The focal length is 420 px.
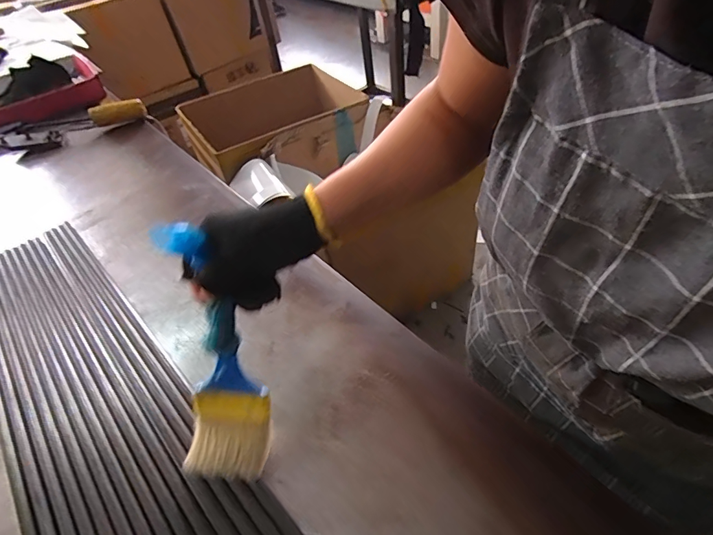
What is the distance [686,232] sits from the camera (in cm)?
17.5

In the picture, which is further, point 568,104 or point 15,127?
point 15,127

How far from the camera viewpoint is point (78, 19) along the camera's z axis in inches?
63.50

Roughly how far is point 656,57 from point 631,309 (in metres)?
0.12

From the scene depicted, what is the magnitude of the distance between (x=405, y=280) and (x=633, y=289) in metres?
1.23

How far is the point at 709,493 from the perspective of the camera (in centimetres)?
38.0

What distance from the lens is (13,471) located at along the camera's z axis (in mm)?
417

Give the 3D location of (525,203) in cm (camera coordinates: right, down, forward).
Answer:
(9.8, -3.7, 23.5)

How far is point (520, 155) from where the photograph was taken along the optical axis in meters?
0.23

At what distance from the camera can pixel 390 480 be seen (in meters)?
0.36

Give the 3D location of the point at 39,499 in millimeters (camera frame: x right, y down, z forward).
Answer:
(-283, 208, 397)

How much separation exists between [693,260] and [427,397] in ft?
0.92

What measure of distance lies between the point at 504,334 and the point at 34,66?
1.18m

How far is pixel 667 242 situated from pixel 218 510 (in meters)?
0.38

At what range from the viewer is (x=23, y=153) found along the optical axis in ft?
2.83

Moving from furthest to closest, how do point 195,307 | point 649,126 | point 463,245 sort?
1. point 463,245
2. point 195,307
3. point 649,126

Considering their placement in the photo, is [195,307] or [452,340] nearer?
[195,307]

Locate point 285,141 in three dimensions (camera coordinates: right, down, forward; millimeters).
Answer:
(-207, -374, 1260)

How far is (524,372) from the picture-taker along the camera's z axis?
0.48 m

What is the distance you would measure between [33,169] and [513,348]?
2.955 ft

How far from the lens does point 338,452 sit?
1.272 ft

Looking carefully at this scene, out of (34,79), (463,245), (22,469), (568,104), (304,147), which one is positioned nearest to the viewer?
(568,104)

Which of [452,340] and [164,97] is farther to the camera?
[164,97]
